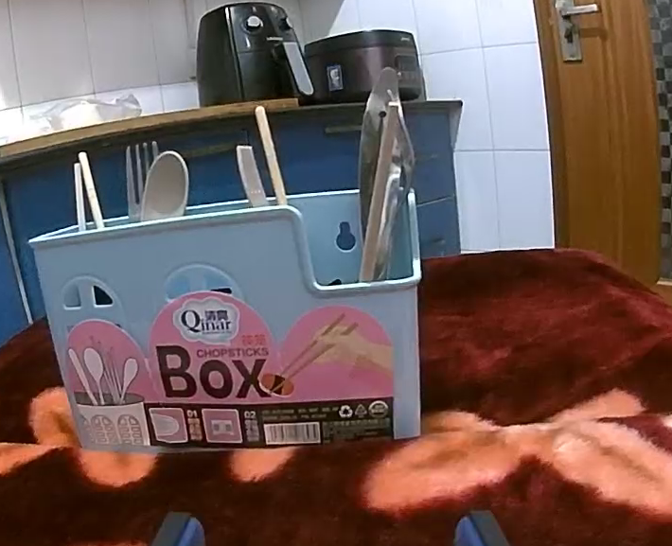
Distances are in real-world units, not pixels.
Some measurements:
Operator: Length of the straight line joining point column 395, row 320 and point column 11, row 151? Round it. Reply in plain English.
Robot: The distance of point column 395, row 320 from point column 11, row 151 is about 26 inches.
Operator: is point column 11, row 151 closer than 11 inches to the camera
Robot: no
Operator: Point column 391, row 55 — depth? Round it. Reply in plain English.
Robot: The camera sees point column 391, row 55 at a depth of 57 inches.
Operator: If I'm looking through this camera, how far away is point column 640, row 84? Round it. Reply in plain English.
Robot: The camera is separated from point column 640, row 84 by 47 inches.
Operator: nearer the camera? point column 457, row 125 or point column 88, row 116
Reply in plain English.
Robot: Of point column 88, row 116 and point column 457, row 125, the one nearer the lens is point column 88, row 116.
